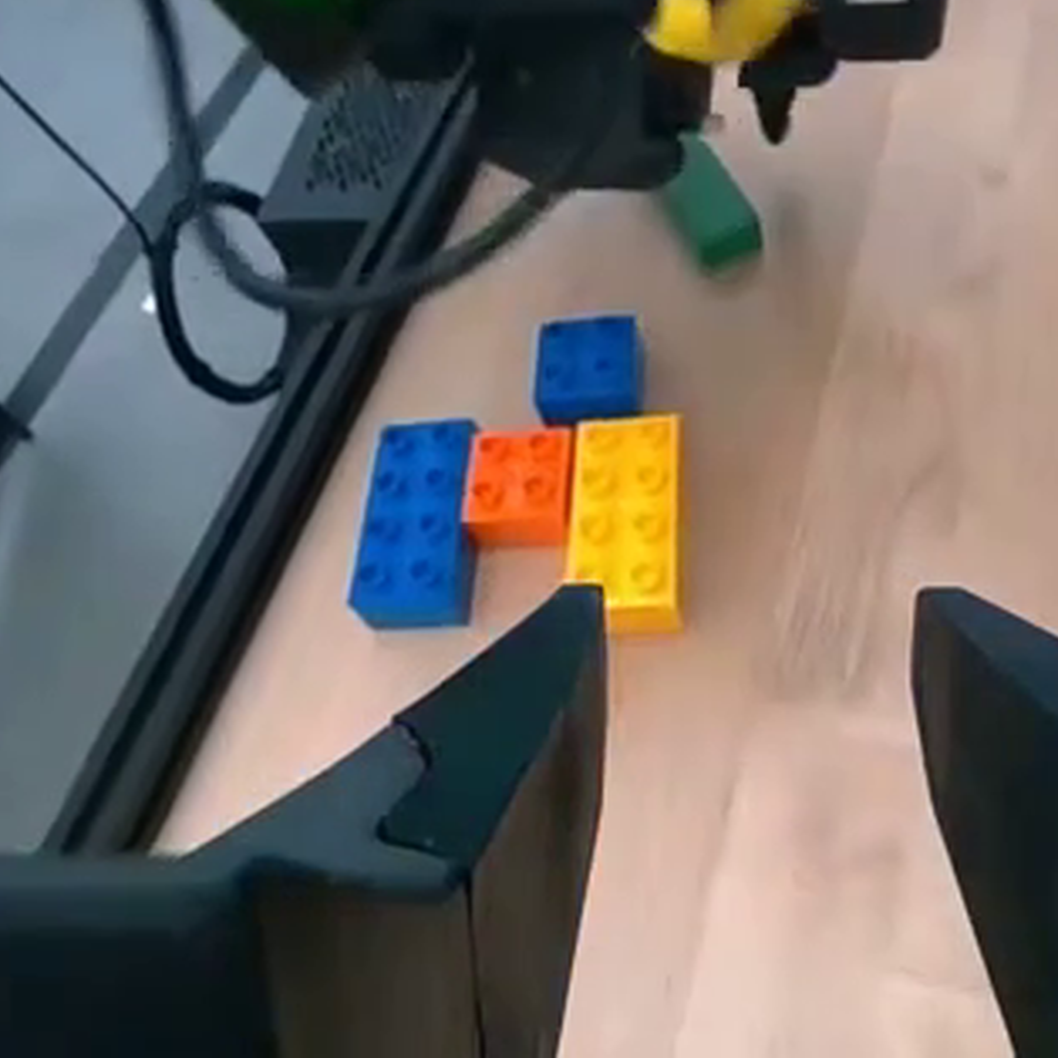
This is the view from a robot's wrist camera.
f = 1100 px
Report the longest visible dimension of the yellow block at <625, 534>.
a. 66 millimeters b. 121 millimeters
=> a. 66 millimeters
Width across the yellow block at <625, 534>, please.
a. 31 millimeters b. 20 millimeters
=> a. 31 millimeters
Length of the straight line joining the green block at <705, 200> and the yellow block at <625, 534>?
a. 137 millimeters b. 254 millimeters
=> a. 137 millimeters
